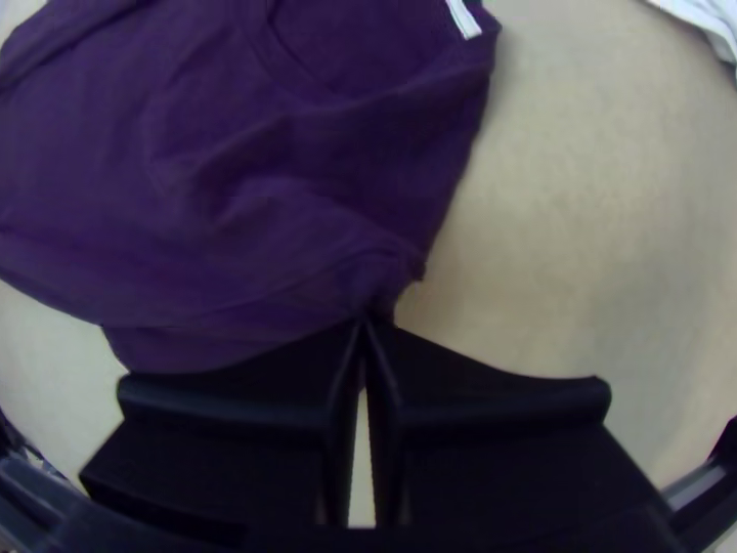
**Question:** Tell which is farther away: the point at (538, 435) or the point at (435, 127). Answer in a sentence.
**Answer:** That's the point at (435, 127).

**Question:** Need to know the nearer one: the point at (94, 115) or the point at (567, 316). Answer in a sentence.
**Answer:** The point at (567, 316) is closest.

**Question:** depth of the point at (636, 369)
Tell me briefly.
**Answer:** About 13.7 cm from the camera.

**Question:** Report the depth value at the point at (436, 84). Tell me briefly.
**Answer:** About 12.8 cm from the camera.

